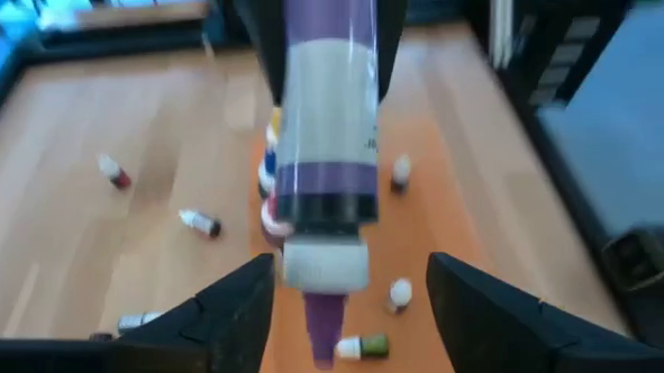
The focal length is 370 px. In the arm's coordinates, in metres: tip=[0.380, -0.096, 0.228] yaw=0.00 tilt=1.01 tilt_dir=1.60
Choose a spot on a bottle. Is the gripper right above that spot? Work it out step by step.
Bottle: at (198, 220)
Going straight down, the gripper lands at: (341, 269)
Offset right in the picture: about -0.134 m
Offset up in the picture: about 0.168 m
Picture right, in the arm's axes = (cos(yaw), sin(yaw)) = (cos(0.00), sin(0.00)) = (1.000, 0.000)
Picture up, in the arm's axes = (-sin(yaw), cos(yaw)) = (0.000, 1.000)
Move = offset right * picture right + offset up * picture up = -0.134 * (1.000, 0.000) + 0.168 * (0.000, 1.000) = (-0.134, 0.168) m
Goal = tip + move = (0.380, -0.096) + (-0.134, 0.168) = (0.246, 0.072) m
Length of the move = sqrt((-0.134)^2 + 0.168^2) = 0.215 m
Lined up (within 0.02 m)? 0.215 >= 0.02, so no
